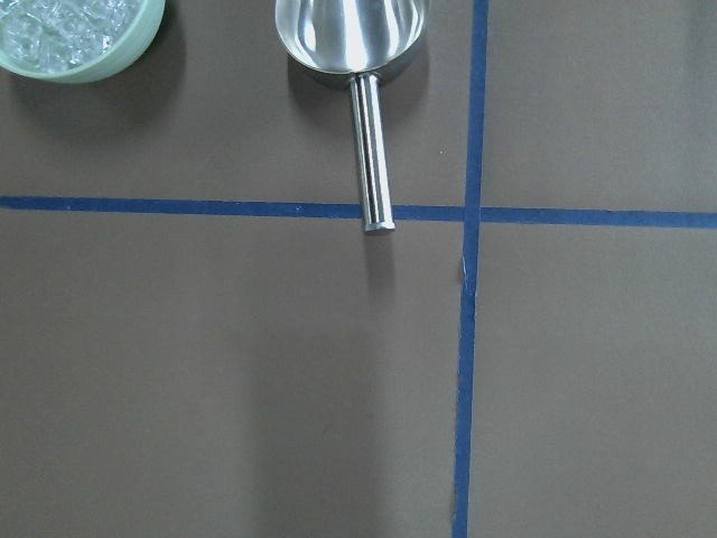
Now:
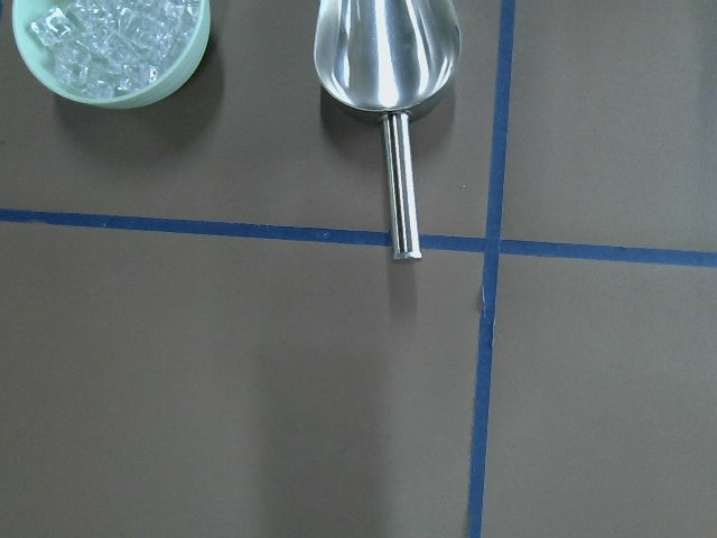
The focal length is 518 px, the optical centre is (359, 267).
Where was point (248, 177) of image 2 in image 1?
[214, 151]
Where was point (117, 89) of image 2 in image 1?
[69, 62]
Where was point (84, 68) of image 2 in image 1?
[35, 42]
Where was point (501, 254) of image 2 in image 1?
[481, 223]
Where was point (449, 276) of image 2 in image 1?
[428, 247]
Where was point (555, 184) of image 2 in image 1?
[536, 146]
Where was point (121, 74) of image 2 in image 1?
[73, 46]
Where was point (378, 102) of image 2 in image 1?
[345, 64]
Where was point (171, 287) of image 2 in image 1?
[141, 270]
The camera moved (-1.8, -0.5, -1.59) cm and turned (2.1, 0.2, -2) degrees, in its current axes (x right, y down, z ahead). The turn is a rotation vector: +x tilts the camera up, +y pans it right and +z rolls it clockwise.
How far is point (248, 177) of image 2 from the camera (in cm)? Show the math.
Match in image 1: (214, 151)
Lens distortion: small
Without the rotation = (214, 151) rotated by (-2.1, -0.2, 2) degrees = (217, 166)
Parallax in x = 217 - 248 = -31 px
Pixels from centre = 217 - 359 = -142 px
Depth = (focal length × move right - pixels from centre × move ahead) / parallax = (518 × (-1.8) - (-142) × (-1.59)) / (-31) = (-932.4 - 225.78) / (-31) = -1158.18 / (-31) = 37.4 cm
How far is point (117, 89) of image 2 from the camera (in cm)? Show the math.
Match in image 1: (69, 62)
Lens distortion: small
Without the rotation = (69, 62) rotated by (-2.1, -0.2, 2) degrees = (78, 73)
Parallax in x = 78 - 117 = -39 px
Pixels from centre = 78 - 359 = -281 px
Depth = (focal length × move right - pixels from centre × move ahead) / parallax = (518 × (-1.8) - (-281) × (-1.59)) / (-39) = (-932.4 - 446.79) / (-39) = -1379.19 / (-39) = 35.4 cm
